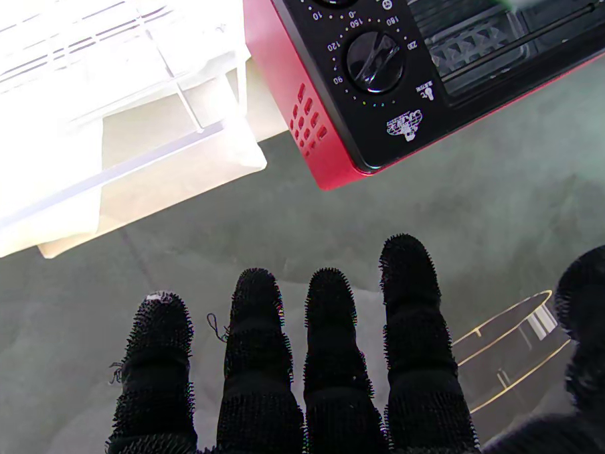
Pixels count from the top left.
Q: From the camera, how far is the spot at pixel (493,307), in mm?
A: 678 mm
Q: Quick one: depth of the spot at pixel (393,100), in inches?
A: 8.7 in
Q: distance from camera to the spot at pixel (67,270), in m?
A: 0.530 m
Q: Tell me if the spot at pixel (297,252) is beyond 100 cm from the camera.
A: no
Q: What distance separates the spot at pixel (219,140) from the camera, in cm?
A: 56.4 cm
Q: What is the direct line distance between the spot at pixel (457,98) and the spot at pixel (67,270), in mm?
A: 535 mm
